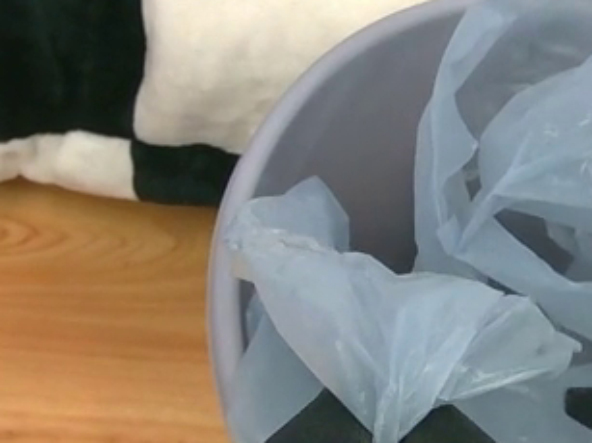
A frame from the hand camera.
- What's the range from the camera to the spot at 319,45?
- The camera is 410 millimetres from the spot at 319,45.
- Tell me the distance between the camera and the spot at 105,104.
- Roughly 451 millimetres from the viewpoint.
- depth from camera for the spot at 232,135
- 447 millimetres or so.
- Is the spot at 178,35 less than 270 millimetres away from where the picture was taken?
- nope
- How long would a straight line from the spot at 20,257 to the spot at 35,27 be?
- Straight line: 157 millimetres.
